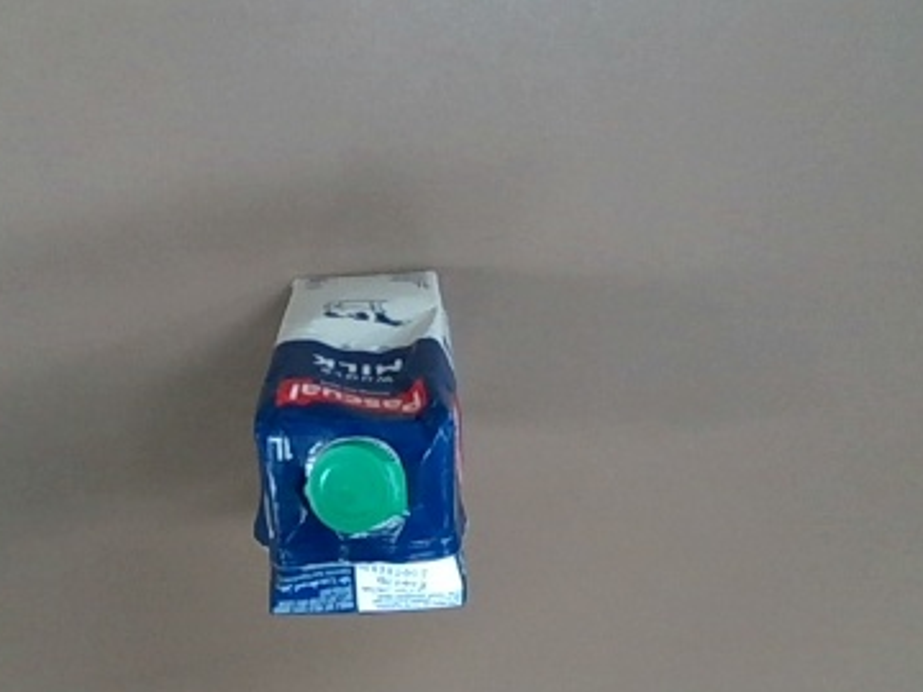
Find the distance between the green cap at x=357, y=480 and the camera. The z-distance from the camera to the green cap at x=357, y=480 is 13.0 inches.
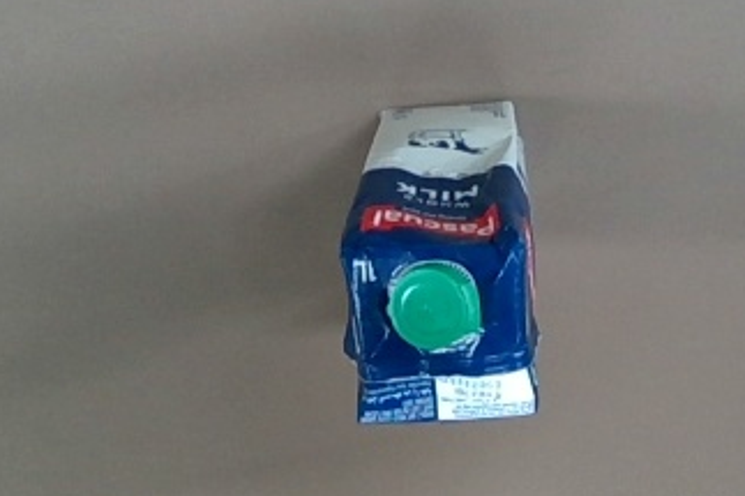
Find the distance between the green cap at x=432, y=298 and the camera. The z-distance from the camera to the green cap at x=432, y=298 is 12.6 inches.
